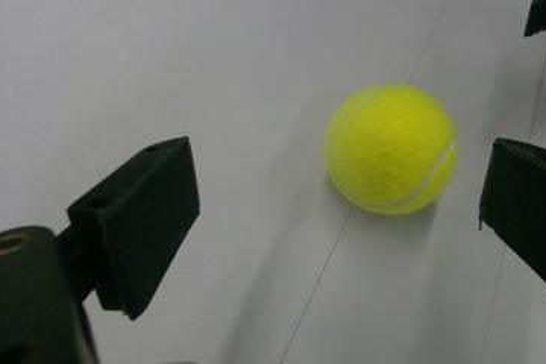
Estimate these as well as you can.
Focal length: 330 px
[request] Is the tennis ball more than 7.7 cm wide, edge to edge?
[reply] No.
